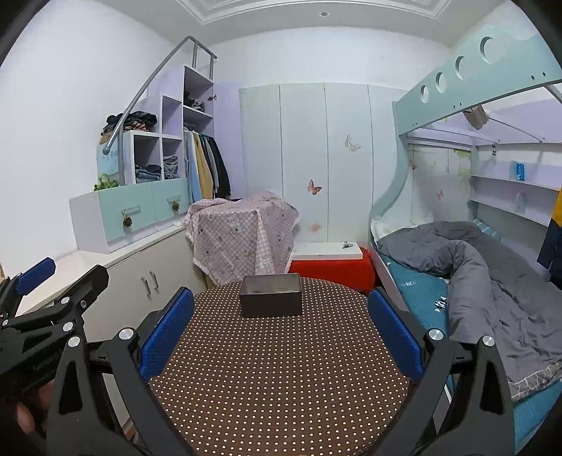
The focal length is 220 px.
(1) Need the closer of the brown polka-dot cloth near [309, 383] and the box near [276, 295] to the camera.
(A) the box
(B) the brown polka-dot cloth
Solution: (B)
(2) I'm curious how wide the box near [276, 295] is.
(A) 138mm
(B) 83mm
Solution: (A)
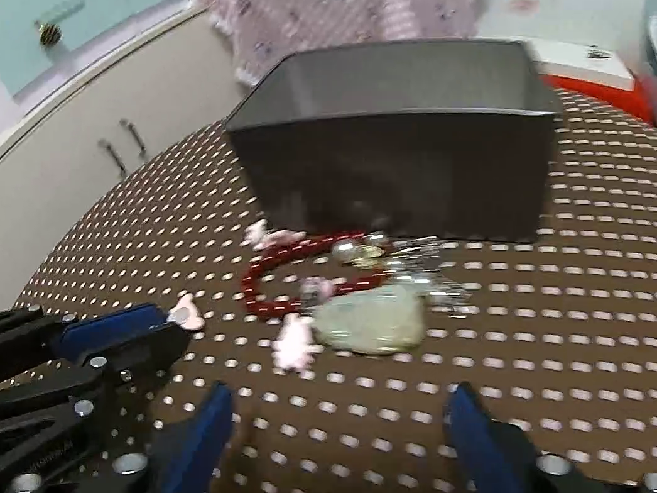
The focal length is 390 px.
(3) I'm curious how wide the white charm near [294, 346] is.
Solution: 16mm
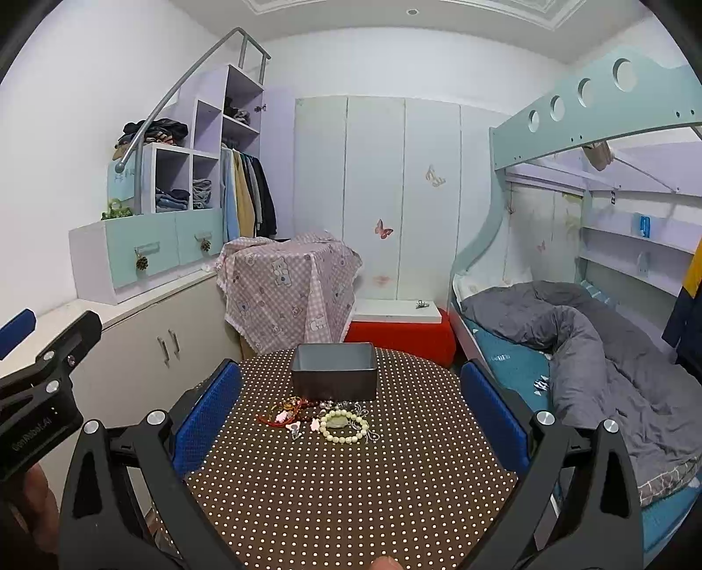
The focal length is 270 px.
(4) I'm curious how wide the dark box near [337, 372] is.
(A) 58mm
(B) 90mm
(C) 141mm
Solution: (C)
